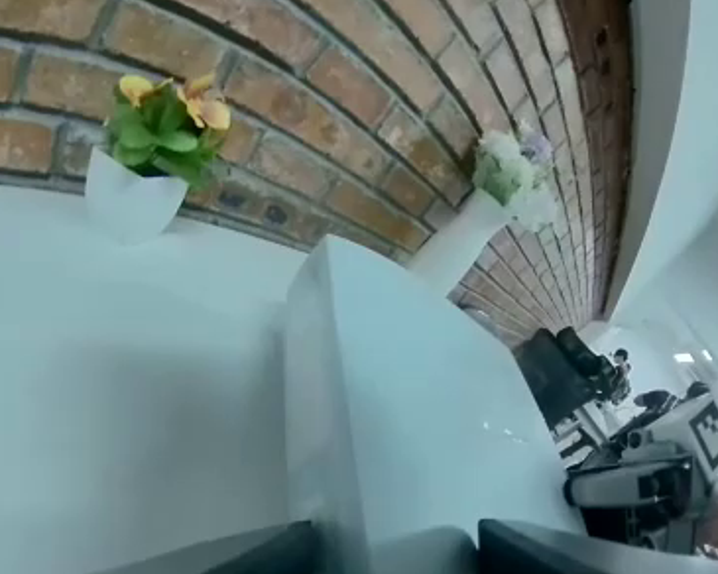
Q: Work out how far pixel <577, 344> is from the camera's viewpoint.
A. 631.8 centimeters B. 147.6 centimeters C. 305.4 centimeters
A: B
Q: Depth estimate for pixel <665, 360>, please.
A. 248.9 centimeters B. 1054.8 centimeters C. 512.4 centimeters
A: A
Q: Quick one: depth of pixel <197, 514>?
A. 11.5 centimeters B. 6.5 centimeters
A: A
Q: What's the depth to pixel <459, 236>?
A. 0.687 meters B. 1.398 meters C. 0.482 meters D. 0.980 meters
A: C
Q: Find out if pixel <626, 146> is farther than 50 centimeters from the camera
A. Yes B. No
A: A
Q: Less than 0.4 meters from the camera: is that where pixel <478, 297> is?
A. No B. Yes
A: A
